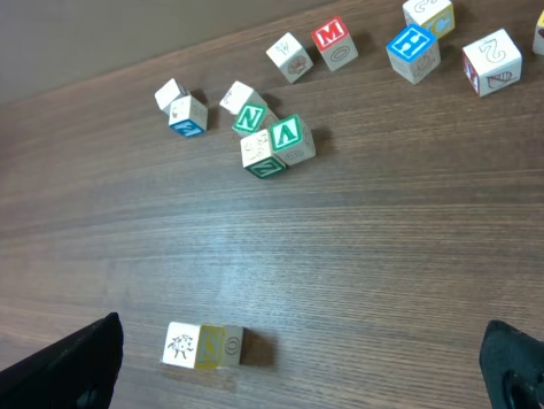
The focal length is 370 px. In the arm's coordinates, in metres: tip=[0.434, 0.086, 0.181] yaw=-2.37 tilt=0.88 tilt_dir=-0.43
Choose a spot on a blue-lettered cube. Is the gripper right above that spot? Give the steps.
Blue-lettered cube: at (413, 52)
Where the gripper would land: (411, 343)
Error right in the picture ~ 0.028 m
Error up in the picture ~ 0.220 m
Picture right, in the arm's axes = (cos(yaw), sin(yaw)) = (cos(-2.37), sin(-2.37)) = (-0.717, -0.697)
Picture up, in the arm's axes = (-sin(yaw), cos(yaw)) = (0.697, -0.717)
Move = error right * picture right + error up * picture up = 0.028 * (-0.717, -0.697) + 0.220 * (0.697, -0.717) = (0.133, -0.177) m
Target = tip + move = (0.434, 0.086) + (0.133, -0.177) = (0.567, -0.091) m
Length of the move = sqrt(0.133**2 + (-0.177)**2) = 0.221 m
Lined up (within 0.02 m)? 0.221 >= 0.02, so no
